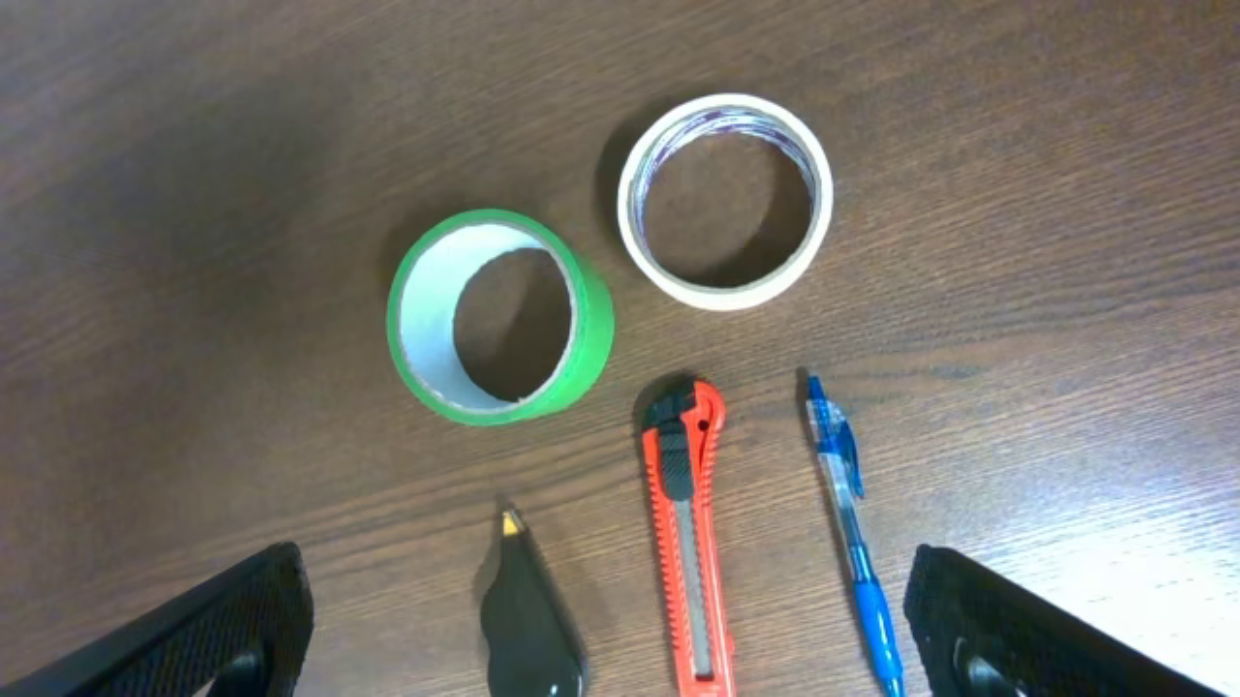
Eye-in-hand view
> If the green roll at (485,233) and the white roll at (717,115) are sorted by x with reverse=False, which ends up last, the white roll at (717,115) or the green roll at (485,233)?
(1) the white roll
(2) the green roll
1
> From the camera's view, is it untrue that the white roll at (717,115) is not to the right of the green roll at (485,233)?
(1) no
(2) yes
2
